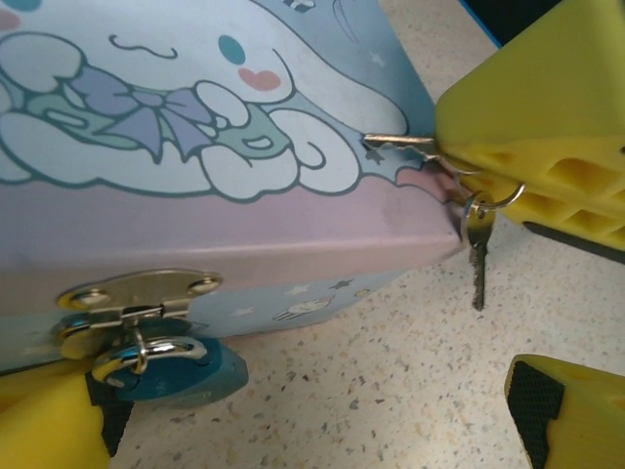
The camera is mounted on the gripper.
Suppose someone pokes the pale blue cartoon box at <179, 134> so it slides right in the picture; does it go toward the centre or away from the centre of the frame? Answer: toward the centre
Within the frame, could more equal-width items be lined up side by side to the right of the key at <479, 220> than to its left? Answer: no
